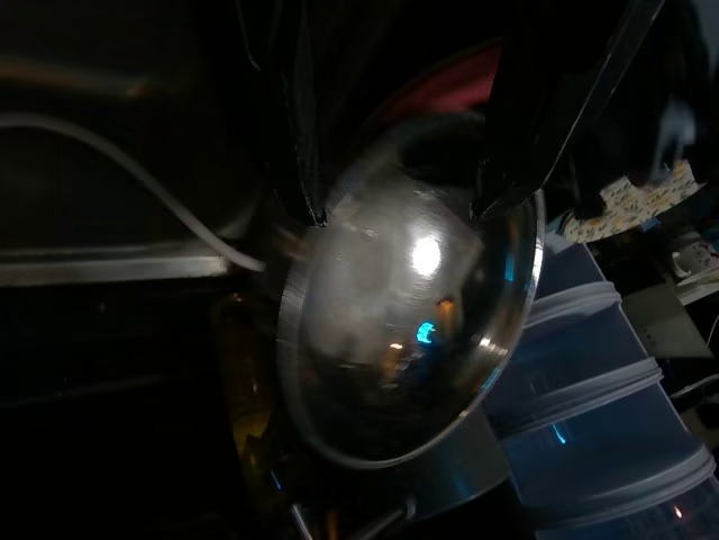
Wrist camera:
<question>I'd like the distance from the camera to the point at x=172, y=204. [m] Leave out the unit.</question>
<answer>0.418</answer>
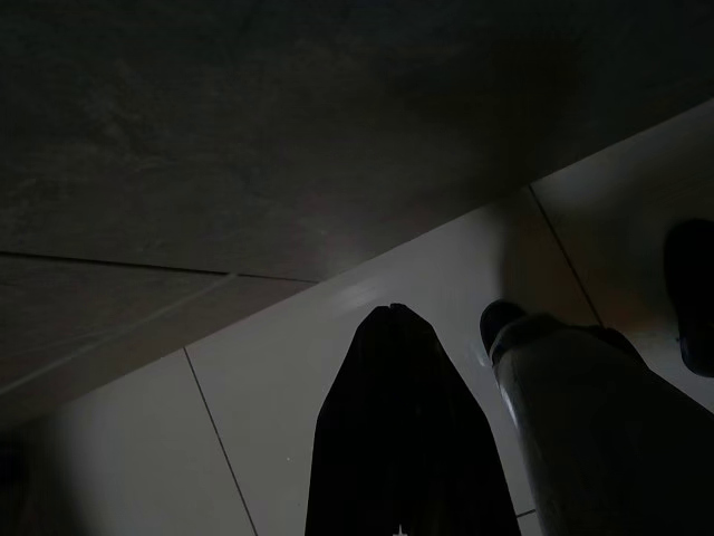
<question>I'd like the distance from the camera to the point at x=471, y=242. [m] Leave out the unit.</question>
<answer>0.624</answer>
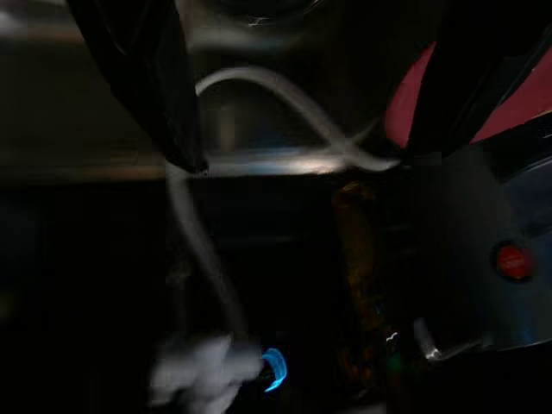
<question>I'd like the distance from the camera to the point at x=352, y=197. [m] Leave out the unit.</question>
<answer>0.515</answer>
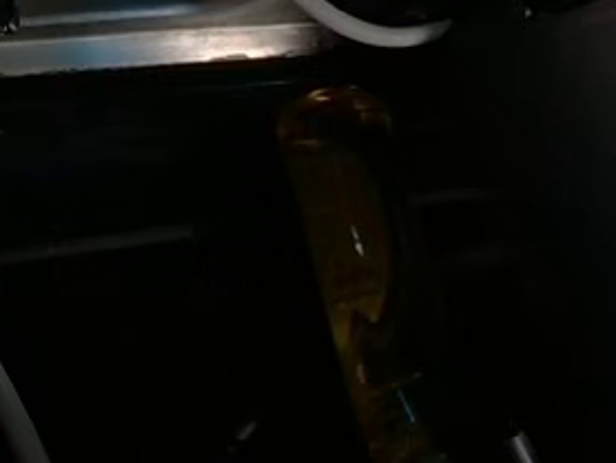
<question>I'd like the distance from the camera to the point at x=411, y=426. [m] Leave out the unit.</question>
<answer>0.461</answer>
